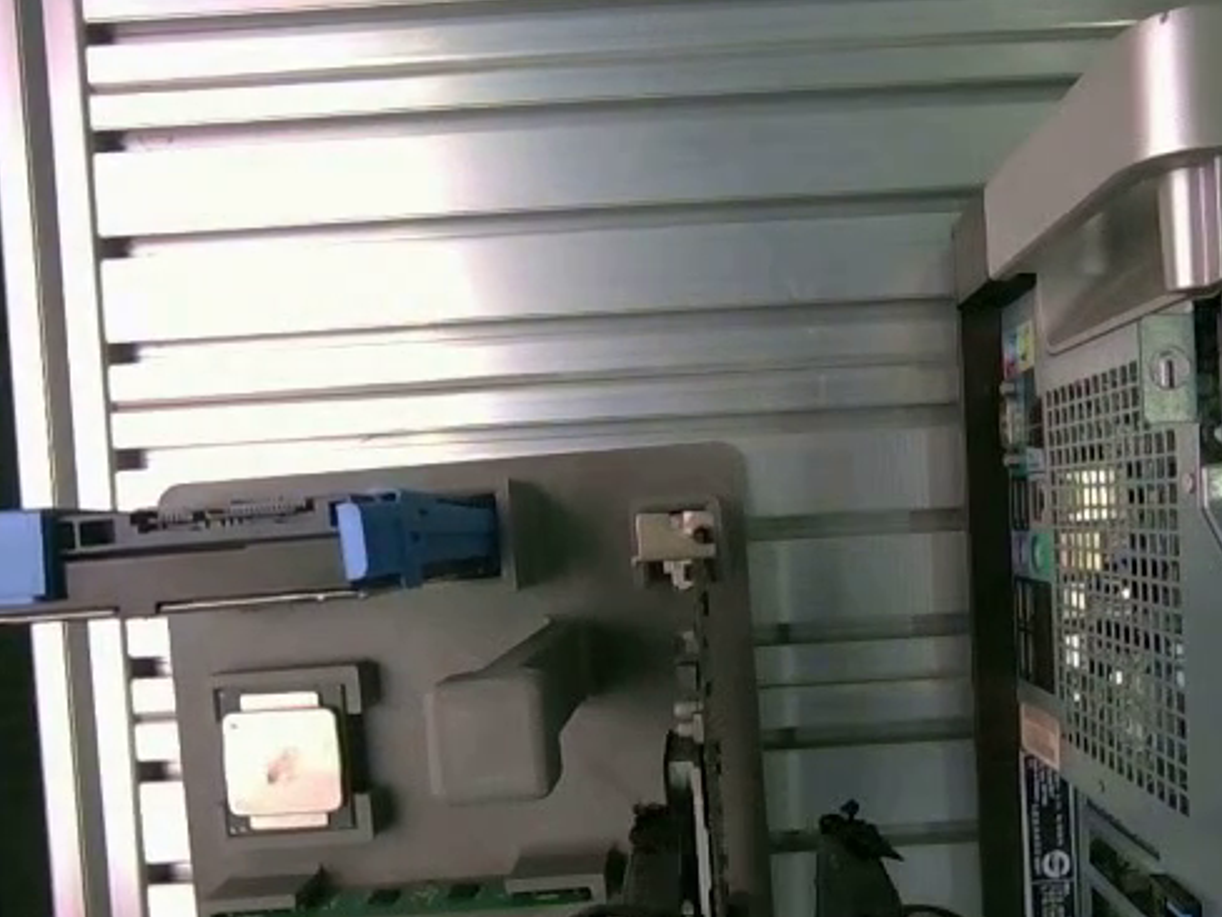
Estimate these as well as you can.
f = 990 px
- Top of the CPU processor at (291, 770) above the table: 0.022 m
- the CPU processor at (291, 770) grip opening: 0.050 m
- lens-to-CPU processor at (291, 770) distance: 0.353 m
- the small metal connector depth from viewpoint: 0.247 m
